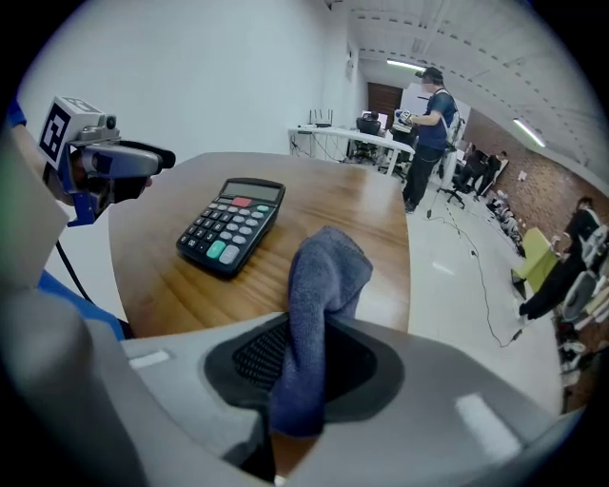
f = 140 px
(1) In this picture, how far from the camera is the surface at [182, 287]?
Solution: Close to 13.5 centimeters.
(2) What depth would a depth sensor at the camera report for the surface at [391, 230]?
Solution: Around 21.6 centimeters.
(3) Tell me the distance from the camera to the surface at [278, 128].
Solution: The depth is 111.7 centimeters.
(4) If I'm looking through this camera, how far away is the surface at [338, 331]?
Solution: 7.8 centimeters.
